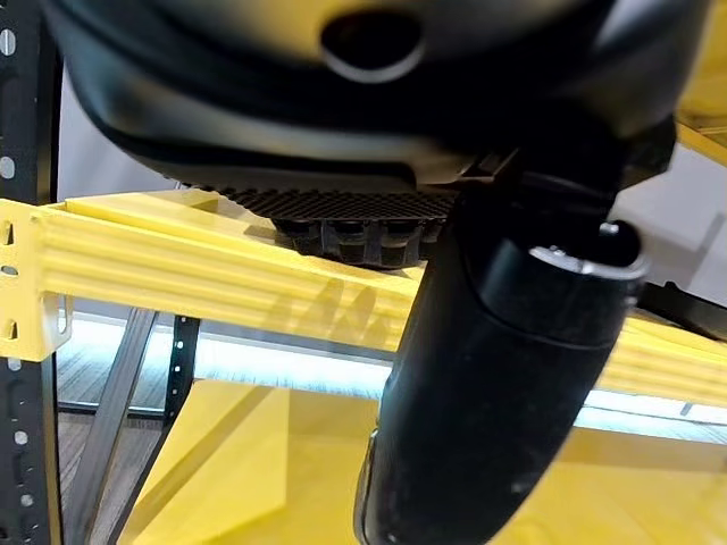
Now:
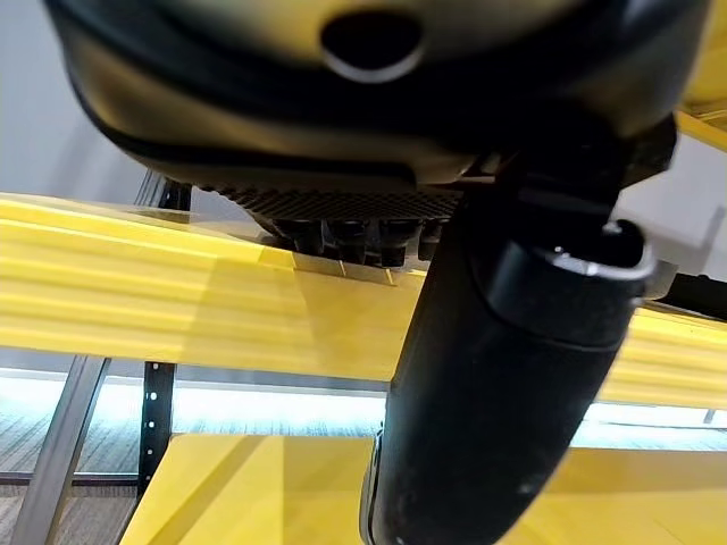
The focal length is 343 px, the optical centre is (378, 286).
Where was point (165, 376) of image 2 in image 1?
[191, 328]
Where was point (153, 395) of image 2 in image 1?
[180, 344]
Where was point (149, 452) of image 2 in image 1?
[174, 392]
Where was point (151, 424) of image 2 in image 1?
[177, 368]
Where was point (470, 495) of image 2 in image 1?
on the gripper
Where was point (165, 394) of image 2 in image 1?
[190, 344]
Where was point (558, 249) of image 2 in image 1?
on the gripper
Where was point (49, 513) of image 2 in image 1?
[111, 428]
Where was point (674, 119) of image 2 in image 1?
on the gripper
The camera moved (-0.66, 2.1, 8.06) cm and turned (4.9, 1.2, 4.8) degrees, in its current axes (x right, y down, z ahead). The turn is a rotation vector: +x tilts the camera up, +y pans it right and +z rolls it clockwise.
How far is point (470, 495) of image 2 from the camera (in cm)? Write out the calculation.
In image 1: it moves with the camera, so can't triangulate
Depth ≈ 6.7 cm
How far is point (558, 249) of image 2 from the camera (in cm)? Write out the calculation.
In image 1: it moves with the camera, so can't triangulate
Depth ≈ 5.1 cm
